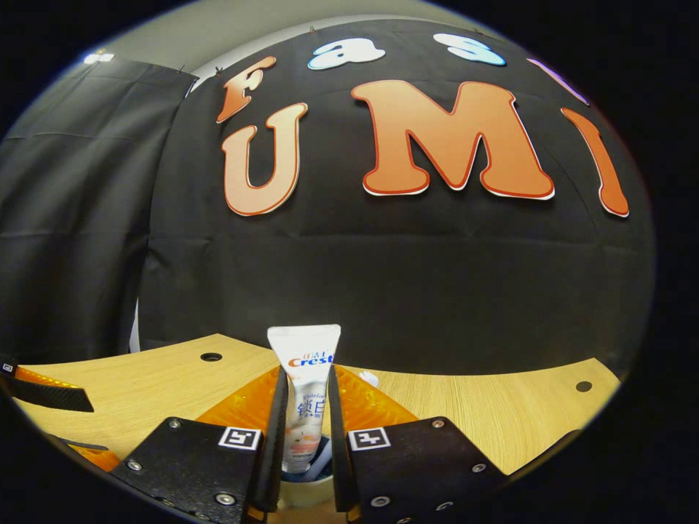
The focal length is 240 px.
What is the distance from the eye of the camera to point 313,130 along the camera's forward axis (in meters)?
0.450

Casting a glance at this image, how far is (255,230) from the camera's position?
0.537 meters

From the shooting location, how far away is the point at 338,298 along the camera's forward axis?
464 mm

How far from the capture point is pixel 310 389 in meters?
0.110

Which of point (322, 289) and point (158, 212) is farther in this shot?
point (158, 212)

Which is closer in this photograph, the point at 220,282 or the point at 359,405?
the point at 359,405

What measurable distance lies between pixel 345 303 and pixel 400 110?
18.49 inches

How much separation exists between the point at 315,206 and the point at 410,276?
24.7 centimetres

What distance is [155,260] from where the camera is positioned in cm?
58.2

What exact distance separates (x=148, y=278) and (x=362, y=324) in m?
0.733

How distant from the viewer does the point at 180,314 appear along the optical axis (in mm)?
588

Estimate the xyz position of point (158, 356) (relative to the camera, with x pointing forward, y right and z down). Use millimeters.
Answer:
(387, -470, 278)

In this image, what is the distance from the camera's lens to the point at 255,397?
0.288 ft

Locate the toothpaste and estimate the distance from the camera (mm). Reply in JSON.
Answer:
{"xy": [303, 393], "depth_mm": 108}

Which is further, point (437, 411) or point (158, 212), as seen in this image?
point (158, 212)

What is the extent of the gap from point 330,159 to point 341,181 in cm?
6.7

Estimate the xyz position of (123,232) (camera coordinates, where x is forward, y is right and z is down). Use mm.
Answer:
(516, -785, -133)

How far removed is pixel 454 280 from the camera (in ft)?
1.232

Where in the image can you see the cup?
(305, 495)
